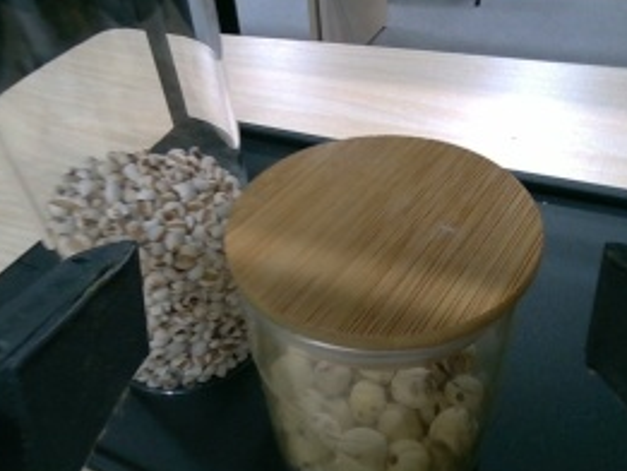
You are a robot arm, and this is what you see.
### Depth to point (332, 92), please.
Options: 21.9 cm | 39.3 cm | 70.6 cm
39.3 cm

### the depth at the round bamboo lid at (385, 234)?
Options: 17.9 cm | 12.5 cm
12.5 cm

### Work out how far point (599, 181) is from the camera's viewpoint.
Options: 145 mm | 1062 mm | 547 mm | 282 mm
282 mm

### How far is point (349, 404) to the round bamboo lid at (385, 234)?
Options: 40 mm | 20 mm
40 mm

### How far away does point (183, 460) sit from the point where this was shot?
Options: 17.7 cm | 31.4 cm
17.7 cm

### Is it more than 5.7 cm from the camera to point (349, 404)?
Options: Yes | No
Yes

